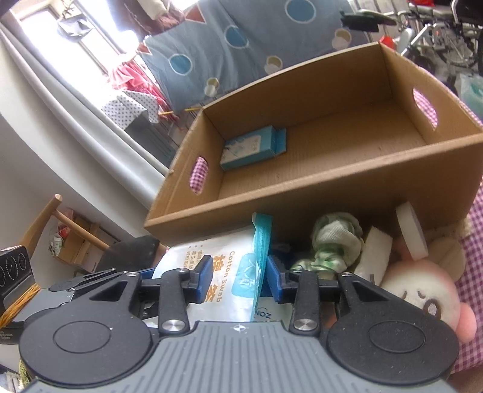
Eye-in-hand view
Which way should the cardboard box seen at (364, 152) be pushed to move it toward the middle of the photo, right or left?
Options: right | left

left

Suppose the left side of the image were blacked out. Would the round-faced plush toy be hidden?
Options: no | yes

no

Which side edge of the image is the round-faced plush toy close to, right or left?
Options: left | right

right

